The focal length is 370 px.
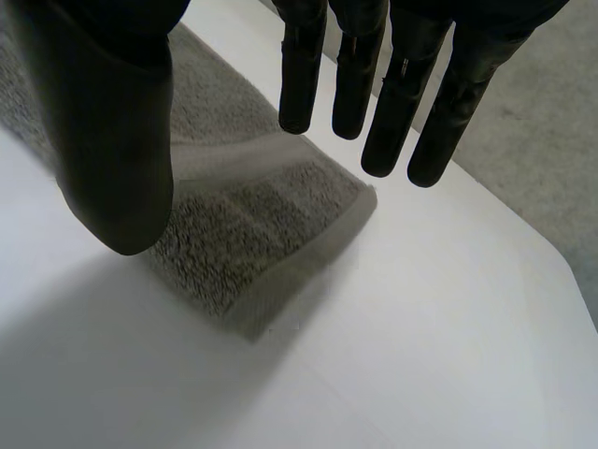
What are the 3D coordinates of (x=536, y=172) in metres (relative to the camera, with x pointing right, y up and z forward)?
(0.386, 0.078, 0.585)

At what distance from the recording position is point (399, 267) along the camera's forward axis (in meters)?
0.279

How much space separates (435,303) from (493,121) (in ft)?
1.421

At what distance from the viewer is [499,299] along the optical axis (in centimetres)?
33.9

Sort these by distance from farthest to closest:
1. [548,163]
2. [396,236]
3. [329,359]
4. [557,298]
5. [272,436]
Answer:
[548,163], [557,298], [396,236], [329,359], [272,436]

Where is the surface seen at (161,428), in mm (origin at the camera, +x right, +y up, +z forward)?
(-46, -72, 126)

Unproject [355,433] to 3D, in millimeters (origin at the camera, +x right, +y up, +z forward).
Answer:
(27, -97, 167)

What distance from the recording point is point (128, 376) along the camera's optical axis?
131mm

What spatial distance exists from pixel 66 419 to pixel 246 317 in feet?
0.256

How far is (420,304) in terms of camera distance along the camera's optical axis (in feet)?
0.857

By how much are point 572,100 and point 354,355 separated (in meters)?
0.556

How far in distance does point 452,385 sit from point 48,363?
0.701 ft

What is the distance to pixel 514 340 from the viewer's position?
30.4cm

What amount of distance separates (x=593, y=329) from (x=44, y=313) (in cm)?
57.5

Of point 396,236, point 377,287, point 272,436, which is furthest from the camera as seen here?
point 396,236

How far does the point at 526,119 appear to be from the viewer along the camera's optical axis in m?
0.562

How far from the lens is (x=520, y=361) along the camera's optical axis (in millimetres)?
288

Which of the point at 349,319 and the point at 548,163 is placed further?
the point at 548,163

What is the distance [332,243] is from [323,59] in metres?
0.467

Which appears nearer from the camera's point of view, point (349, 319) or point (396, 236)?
point (349, 319)

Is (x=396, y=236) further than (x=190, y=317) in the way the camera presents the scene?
Yes

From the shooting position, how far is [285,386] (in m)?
0.162

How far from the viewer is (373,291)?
0.242m
